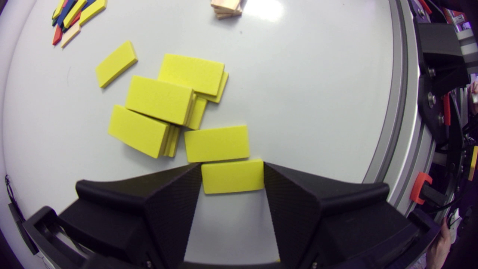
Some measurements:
Exceeds 1.6 inches in width: the yellow wooden domino brick seen at [218, 144]?
nope
Along whichever side is longest, how long is the yellow wooden domino brick seen at [218, 144], in inches? Number only.
1.6
Please tell me the depth of the yellow wooden domino brick seen at [218, 144] as seen from the camera. Report lengths in inches. Number only.
4.3
